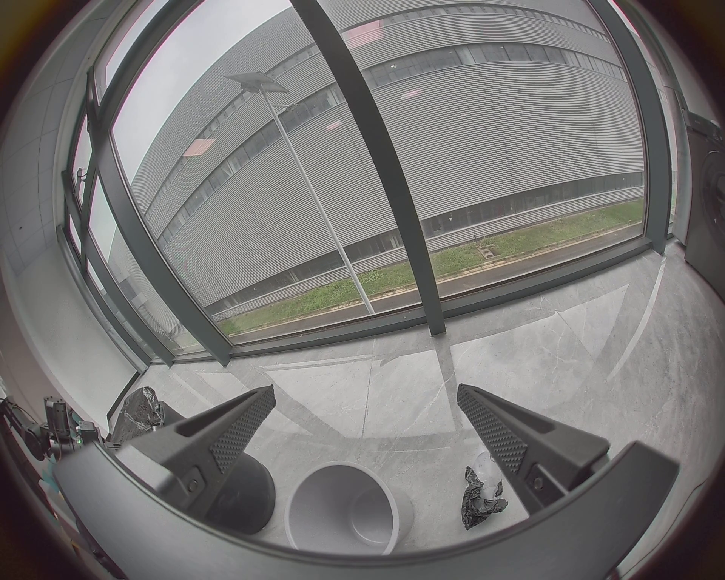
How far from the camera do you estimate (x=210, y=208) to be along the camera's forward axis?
0.709 meters

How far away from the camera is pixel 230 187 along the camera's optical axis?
65.4 cm

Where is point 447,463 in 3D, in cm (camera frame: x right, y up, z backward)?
(22.8, -44.6, -38.1)

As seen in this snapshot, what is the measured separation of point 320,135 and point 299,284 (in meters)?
0.604

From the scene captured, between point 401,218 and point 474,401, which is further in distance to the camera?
point 401,218

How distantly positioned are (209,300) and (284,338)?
54.1cm

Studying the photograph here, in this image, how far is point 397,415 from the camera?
555 mm

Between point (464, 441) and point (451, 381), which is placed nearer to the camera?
point (464, 441)

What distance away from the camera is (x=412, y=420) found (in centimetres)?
52.3

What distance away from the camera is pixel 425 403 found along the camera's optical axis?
21.61 inches

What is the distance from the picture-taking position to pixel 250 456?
527mm

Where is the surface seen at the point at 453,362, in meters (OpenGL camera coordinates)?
(0.325, -0.245, -0.614)

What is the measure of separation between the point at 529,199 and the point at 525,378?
0.601 m

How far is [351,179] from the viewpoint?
0.605 m

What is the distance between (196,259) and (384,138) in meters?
1.083

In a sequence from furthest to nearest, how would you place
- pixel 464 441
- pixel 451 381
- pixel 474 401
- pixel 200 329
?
1. pixel 200 329
2. pixel 451 381
3. pixel 464 441
4. pixel 474 401

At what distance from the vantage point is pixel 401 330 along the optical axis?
84.3 centimetres

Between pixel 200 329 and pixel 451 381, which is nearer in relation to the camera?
pixel 451 381

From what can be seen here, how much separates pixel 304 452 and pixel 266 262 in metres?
0.776

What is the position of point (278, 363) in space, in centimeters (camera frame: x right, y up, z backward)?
(-44.6, -39.5, -100.1)

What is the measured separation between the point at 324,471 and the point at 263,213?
845 millimetres

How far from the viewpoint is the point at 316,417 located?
656mm

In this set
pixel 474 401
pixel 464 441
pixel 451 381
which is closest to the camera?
pixel 474 401
